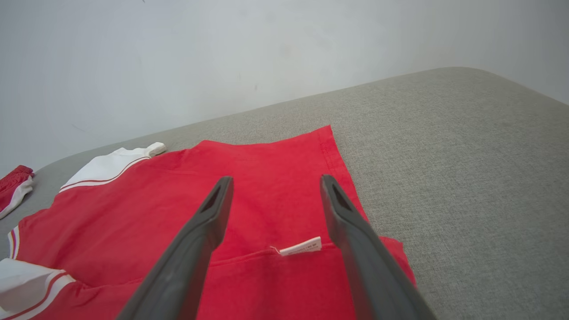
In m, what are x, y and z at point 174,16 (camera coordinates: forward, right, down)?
(0.466, -0.239, -0.309)

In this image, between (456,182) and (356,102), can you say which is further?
(356,102)

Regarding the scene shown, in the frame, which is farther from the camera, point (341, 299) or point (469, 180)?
point (469, 180)

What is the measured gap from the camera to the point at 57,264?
20.4 cm

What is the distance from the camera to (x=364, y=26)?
0.48 meters

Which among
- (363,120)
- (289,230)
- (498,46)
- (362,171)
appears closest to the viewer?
(289,230)

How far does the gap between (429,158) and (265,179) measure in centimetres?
16.3

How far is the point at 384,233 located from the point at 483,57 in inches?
24.03

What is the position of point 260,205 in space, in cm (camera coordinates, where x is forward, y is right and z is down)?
(20.2, -2.1, 4.4)

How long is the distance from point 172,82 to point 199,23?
0.16m

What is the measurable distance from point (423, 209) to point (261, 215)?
134mm

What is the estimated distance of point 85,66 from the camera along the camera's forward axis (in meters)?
0.53

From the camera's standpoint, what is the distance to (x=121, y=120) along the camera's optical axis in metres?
0.61

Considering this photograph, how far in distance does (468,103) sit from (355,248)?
312 mm

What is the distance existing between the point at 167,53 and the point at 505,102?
0.63 metres

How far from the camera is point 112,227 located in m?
0.23

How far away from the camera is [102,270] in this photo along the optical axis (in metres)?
0.19

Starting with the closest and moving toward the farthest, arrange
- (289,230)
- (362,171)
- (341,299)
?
(341,299), (289,230), (362,171)

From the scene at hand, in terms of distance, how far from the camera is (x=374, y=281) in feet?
0.19

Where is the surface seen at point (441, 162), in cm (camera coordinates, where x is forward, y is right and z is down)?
(20.4, 15.0, 0.4)

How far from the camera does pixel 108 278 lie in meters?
0.18

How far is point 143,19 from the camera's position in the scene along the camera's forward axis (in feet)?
1.54

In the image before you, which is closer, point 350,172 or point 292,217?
point 292,217
